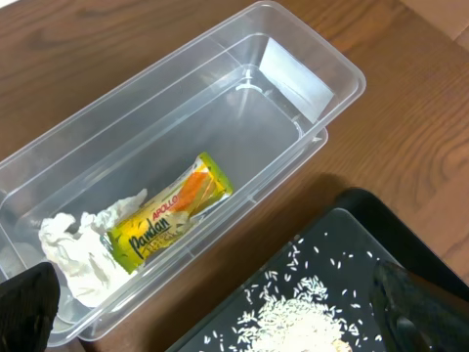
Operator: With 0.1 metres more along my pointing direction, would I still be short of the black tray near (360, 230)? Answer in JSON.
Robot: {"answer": true}
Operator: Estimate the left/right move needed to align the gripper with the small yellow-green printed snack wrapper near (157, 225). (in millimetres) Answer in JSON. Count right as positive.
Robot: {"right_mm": -49}
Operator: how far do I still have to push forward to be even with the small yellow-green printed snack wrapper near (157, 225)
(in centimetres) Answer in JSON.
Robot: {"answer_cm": 18.2}
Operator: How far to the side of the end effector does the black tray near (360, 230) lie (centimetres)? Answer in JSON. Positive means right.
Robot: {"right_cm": 15.5}
